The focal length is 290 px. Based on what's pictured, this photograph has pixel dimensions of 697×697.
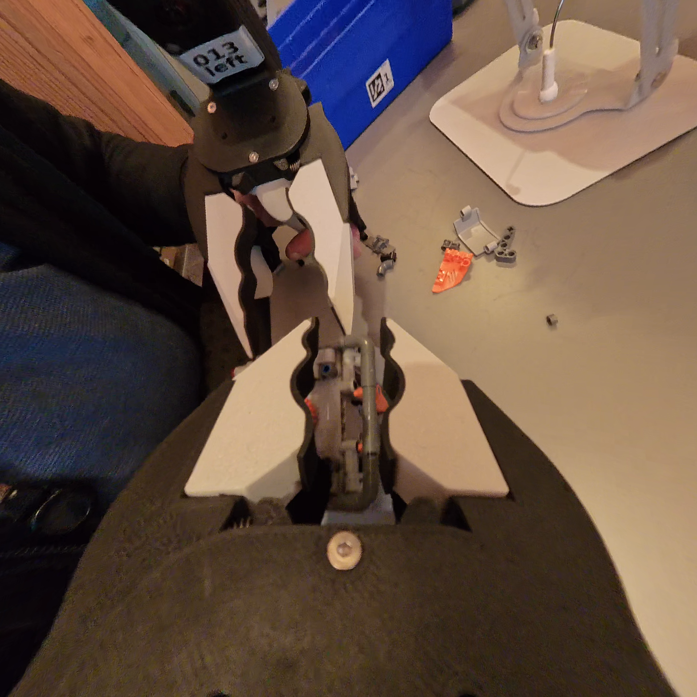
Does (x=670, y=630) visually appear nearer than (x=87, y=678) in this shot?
No

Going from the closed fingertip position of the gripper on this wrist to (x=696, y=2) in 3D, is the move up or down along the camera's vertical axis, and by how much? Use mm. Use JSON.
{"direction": "up", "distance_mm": 299}

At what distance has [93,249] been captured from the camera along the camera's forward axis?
0.826 ft

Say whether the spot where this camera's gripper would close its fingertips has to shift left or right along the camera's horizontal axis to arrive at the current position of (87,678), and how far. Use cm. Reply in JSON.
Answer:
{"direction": "left", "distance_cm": 3.4}

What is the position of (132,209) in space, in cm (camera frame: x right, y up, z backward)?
(-23.6, 15.2, -32.0)

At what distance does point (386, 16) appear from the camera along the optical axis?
330mm

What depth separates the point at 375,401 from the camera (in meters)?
0.135

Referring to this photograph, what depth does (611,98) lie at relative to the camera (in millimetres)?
256

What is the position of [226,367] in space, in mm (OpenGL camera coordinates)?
(-131, -20, -315)

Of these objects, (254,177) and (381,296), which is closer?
(254,177)

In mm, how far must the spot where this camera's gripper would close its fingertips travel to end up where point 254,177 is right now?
112

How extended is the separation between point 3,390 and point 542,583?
0.273 metres

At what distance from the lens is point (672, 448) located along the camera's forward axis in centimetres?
16.5

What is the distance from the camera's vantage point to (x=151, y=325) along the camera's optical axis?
27.7 cm

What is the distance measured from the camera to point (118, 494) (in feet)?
0.709

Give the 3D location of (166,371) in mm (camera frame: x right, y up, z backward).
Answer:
(-172, -21, -276)

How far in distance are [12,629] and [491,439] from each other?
11.16 inches

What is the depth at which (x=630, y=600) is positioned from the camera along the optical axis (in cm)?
15.1

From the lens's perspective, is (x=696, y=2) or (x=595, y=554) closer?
(x=595, y=554)

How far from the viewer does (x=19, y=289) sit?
0.194 metres

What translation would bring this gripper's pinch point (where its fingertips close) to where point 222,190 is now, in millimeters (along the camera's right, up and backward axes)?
(-77, 82, -26)

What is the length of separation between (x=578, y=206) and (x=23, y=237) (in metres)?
0.422

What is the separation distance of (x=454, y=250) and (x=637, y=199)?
135 mm

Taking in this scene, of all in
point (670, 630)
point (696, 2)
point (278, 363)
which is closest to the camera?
point (278, 363)

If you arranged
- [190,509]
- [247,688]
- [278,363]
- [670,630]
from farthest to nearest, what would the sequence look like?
[670,630]
[278,363]
[190,509]
[247,688]

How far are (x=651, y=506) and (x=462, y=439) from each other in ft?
0.572

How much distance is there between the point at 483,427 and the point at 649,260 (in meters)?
0.232
